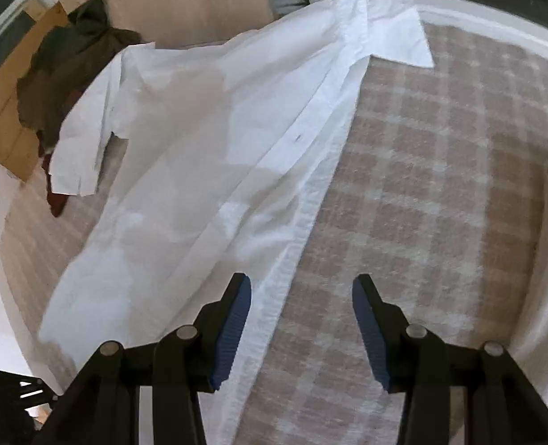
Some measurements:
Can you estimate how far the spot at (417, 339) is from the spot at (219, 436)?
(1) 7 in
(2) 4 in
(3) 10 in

(1) 7 in

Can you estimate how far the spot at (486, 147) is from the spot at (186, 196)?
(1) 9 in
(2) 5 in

(1) 9 in

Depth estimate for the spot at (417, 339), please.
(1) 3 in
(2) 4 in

(1) 3 in

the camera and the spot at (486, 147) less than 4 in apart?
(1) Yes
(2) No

(2) No

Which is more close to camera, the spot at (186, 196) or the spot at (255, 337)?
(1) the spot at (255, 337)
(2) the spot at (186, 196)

(1) the spot at (255, 337)

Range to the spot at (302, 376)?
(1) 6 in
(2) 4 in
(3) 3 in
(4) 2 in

(1) 6 in

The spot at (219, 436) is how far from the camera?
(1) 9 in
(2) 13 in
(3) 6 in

(3) 6 in

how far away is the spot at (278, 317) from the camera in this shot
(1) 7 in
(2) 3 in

(1) 7 in

